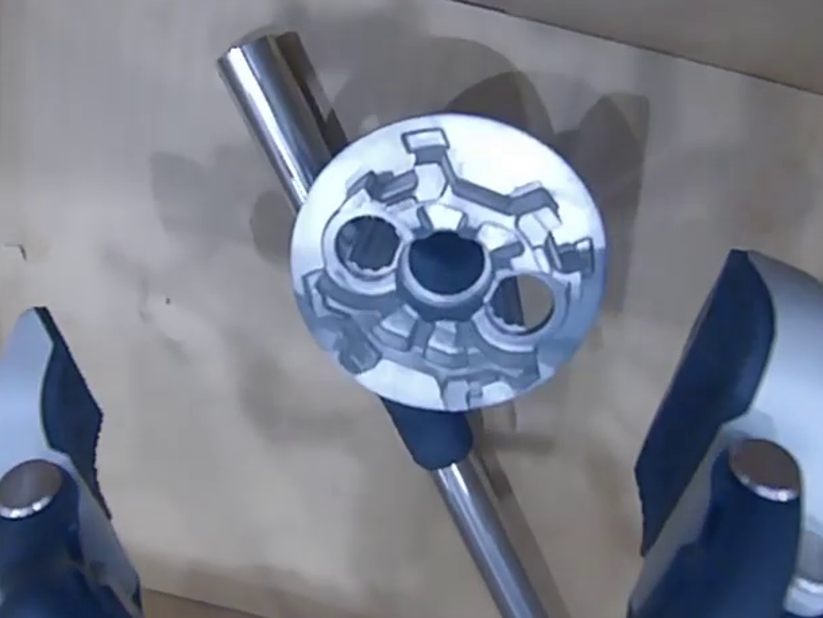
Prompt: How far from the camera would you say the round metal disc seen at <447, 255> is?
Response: 5.1 in

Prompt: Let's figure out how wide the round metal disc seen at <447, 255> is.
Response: 2.4 in

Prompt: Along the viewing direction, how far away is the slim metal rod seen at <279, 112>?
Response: 6.4 in

